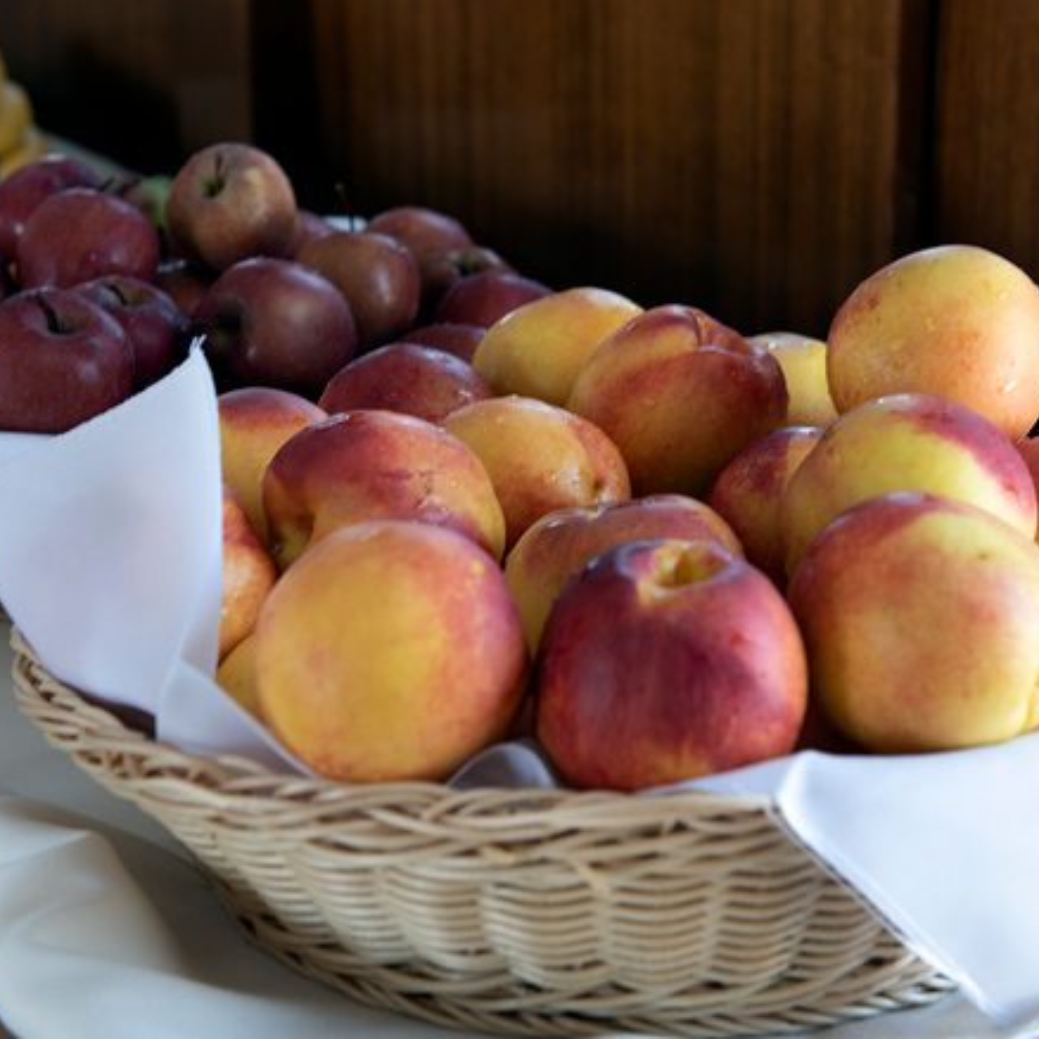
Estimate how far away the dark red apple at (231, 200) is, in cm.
104.0
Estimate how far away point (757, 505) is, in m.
0.676
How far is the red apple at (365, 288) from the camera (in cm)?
102.2
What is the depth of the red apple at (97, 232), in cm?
102.4
